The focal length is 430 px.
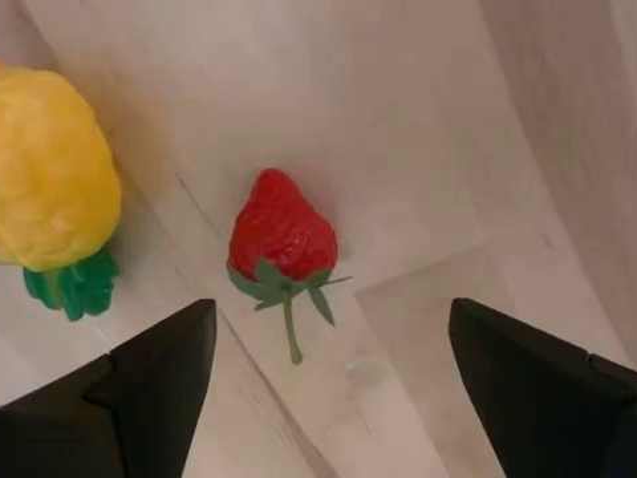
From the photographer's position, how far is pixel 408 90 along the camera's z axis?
0.405 feet

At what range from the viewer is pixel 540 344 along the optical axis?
0.082m

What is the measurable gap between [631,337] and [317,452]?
4.93 inches

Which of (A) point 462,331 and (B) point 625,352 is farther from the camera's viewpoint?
(B) point 625,352

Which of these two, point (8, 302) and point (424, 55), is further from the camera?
point (8, 302)

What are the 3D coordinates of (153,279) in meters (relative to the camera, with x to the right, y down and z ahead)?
(-0.060, 0.015, 0.154)

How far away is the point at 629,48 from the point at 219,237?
0.129 m

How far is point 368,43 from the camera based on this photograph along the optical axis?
0.392 feet

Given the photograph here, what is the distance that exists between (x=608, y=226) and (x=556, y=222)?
0.016 m

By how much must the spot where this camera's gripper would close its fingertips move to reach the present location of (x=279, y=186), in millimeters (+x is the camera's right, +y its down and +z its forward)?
(-17, -34, 15)

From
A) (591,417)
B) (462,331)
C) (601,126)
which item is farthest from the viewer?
(601,126)

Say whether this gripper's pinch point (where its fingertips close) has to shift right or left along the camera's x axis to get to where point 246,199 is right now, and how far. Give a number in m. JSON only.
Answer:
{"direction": "left", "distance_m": 0.029}

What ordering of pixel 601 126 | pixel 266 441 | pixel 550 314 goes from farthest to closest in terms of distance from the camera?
pixel 266 441 > pixel 550 314 > pixel 601 126

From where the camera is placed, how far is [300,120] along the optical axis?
0.129 meters

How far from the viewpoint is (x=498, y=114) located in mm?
125

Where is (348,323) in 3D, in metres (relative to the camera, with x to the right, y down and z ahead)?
(0.011, 0.030, 0.156)

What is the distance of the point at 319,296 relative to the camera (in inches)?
5.92

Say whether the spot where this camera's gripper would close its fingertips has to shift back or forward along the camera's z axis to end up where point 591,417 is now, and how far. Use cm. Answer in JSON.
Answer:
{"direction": "back", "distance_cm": 4.4}

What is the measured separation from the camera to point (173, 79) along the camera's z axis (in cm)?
12.6

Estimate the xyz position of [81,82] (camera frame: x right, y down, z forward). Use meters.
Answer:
(-0.073, -0.048, 0.128)

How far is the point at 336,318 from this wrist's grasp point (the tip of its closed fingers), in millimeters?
46

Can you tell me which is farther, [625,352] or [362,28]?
[625,352]

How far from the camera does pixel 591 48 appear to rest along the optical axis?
11.7 centimetres

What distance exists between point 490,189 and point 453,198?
1.1 centimetres

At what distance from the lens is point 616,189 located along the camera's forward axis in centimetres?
13.1

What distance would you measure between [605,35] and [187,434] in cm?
14.1

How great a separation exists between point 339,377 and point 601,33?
0.136m
